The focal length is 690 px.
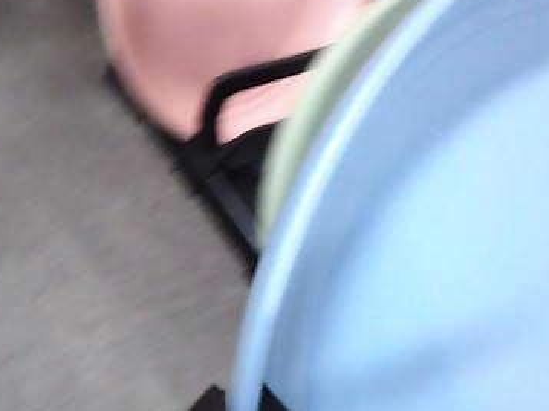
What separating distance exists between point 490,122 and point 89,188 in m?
0.284

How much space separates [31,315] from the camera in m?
0.337

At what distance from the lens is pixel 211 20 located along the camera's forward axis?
42.3 centimetres

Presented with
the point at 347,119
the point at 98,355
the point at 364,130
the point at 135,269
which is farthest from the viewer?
the point at 135,269

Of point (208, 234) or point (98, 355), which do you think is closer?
point (98, 355)

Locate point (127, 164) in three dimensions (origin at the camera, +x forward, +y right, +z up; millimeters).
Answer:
(414, -89, 25)

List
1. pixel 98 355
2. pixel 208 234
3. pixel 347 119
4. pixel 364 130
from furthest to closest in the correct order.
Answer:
pixel 208 234 > pixel 98 355 > pixel 364 130 > pixel 347 119

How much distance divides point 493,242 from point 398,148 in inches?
1.33

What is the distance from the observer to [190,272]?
1.275ft

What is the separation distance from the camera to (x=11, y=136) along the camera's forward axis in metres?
0.393

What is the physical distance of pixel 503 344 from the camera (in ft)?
0.528

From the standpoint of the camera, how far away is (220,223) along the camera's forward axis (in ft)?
1.364

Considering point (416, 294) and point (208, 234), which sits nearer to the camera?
point (416, 294)

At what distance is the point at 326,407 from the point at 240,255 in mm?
270

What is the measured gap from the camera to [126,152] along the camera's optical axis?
419 millimetres

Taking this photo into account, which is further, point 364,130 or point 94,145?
point 94,145

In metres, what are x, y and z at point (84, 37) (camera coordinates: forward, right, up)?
(0.457, -0.125, 0.111)

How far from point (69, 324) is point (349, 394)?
233 millimetres

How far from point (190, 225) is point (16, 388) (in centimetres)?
13.9

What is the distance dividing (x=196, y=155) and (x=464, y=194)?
268 millimetres

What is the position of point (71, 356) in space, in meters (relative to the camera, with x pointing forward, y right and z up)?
(0.334, -0.101, -0.075)

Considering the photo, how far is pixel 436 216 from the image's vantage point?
15.2 centimetres

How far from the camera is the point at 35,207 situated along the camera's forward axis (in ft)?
1.224
